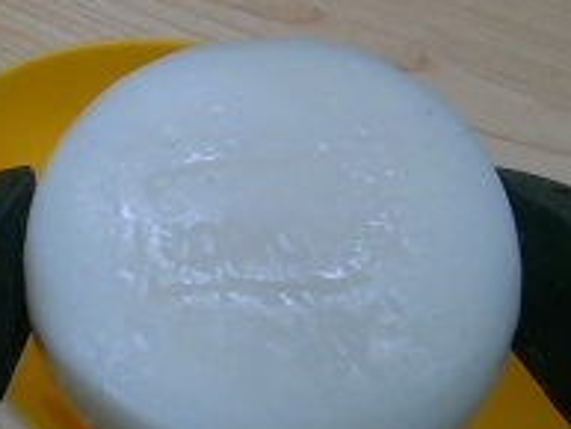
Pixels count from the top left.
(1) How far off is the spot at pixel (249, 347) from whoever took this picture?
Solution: 0.072 metres.
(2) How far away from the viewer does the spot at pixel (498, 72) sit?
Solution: 0.183 metres.
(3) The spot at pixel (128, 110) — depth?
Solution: 0.083 metres.
